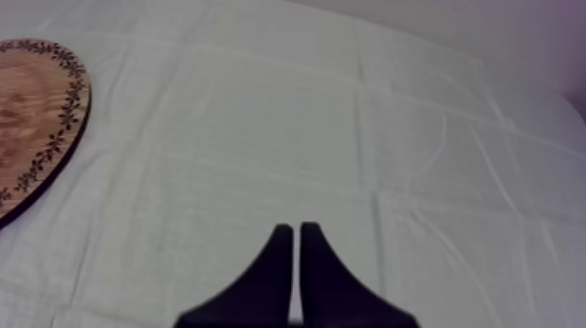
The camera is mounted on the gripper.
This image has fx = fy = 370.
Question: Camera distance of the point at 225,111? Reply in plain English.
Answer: From the look of it, the point at 225,111 is 0.385 m from the camera.

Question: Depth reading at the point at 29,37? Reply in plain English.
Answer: The distance from the camera to the point at 29,37 is 0.409 m.

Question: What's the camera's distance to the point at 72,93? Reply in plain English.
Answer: Seen from the camera, the point at 72,93 lies at a depth of 0.349 m.

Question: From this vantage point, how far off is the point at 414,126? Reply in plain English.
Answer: The picture puts the point at 414,126 at a depth of 0.435 m.

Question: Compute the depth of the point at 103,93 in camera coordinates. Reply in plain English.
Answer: The point at 103,93 has a depth from the camera of 0.368 m.

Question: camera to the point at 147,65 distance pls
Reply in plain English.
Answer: From where the picture was taken, the point at 147,65 is about 0.410 m away.

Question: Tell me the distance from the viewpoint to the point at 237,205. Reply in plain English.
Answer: The point at 237,205 lies at roughly 0.310 m from the camera.

